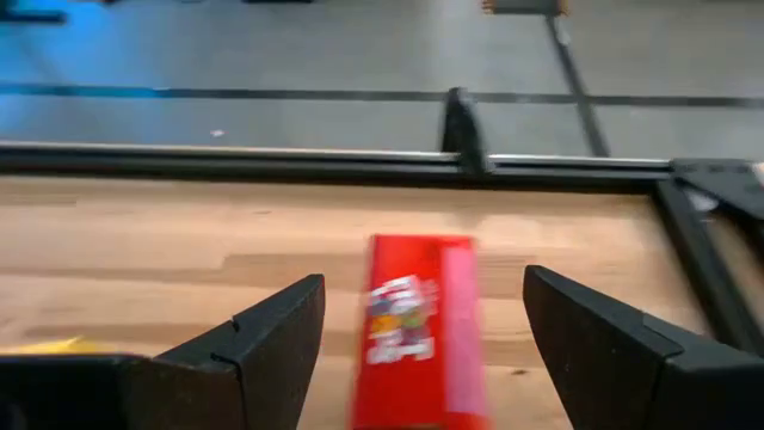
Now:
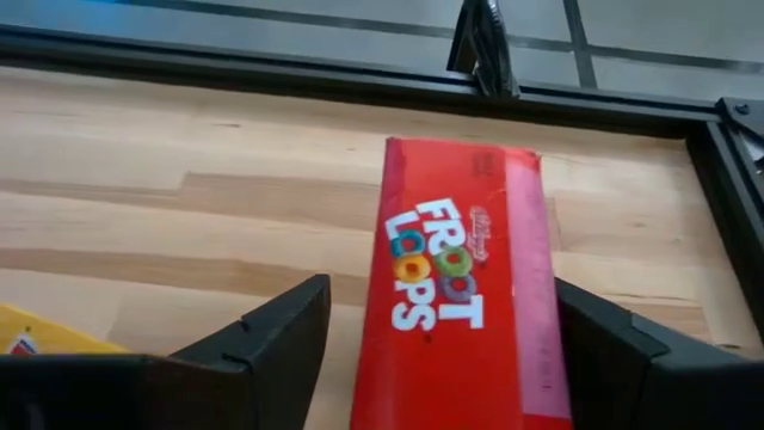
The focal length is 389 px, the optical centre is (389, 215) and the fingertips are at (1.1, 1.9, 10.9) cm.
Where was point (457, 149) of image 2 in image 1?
[415, 240]
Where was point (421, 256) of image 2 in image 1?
[390, 315]
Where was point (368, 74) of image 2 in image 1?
[367, 163]
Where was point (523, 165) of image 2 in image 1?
[459, 248]
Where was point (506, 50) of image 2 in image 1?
[481, 136]
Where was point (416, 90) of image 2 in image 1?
[406, 173]
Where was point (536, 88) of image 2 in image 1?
[509, 163]
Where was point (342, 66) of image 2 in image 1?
[345, 158]
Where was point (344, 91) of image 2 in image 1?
[350, 177]
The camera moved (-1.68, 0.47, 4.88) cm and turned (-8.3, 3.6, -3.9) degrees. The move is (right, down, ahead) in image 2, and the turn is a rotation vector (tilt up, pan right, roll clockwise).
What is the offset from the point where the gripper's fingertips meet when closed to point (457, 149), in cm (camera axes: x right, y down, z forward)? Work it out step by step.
In image 1: (415, 240)
Lens distortion: small
Without the rotation = (415, 240) rotated by (8.3, -3.6, 3.9) degrees = (391, 184)
Parallax in x = 391 - 457 = -66 px
Pixels from centre = 391 - 389 = 2 px
Depth = (focal length * move right - pixels from centre * move ahead) / parallax = (389 * (-1.68) - 2 * 4.88) / (-66) = (-653.52 - 9.76) / (-66) = -663.28 / (-66) = 10.0 cm
Right of the camera = (x - centre x) * depth / focal length = (457 - 389) * 10.0 / 389 = 1.7 cm
Down from the camera = (y - centre y) * depth / focal length = (149 - 215) * 10.0 / 389 = -1.7 cm
From the fingertips = (right, down, depth) - fingertips = (1.7, -1.7, 10.0) - (1.1, 1.9, 10.9) = (0.6, -3.6, -0.9) cm
If I closed now, would that point be between the fingertips? no
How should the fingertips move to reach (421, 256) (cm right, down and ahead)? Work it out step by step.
In image 1: (390, 315)
Lens distortion: small
Without the rotation = (390, 315) rotated by (8.3, -3.6, 3.9) degrees = (361, 256)
Parallax in x = 361 - 421 = -60 px
Pixels from centre = 361 - 389 = -28 px
Depth = (focal length * move right - pixels from centre * move ahead) / parallax = (389 * (-1.68) - (-28) * 4.88) / (-60) = (-653.52 - (-136.64)) / (-60) = -516.88 / (-60) = 8.6 cm
Right of the camera = (x - centre x) * depth / focal length = (421 - 389) * 8.6 / 389 = 0.7 cm
Down from the camera = (y - centre y) * depth / focal length = (256 - 215) * 8.6 / 389 = 0.9 cm
From the fingertips = (right, down, depth) - fingertips = (0.7, 0.9, 8.6) - (1.1, 1.9, 10.9) = (-0.4, -1.0, -2.3) cm
If I closed now, would that point be between the fingertips? maybe
